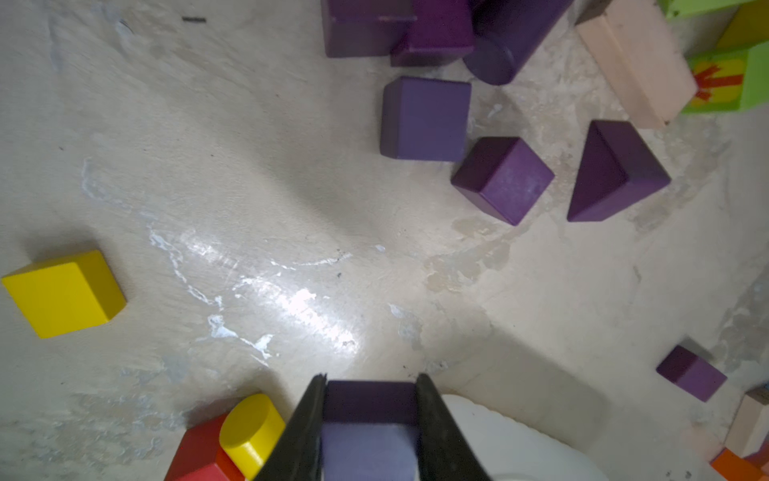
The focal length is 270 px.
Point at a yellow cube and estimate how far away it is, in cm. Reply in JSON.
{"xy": [65, 293], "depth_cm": 11.7}
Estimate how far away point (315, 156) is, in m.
0.134
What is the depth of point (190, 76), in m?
0.115
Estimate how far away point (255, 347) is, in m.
0.159
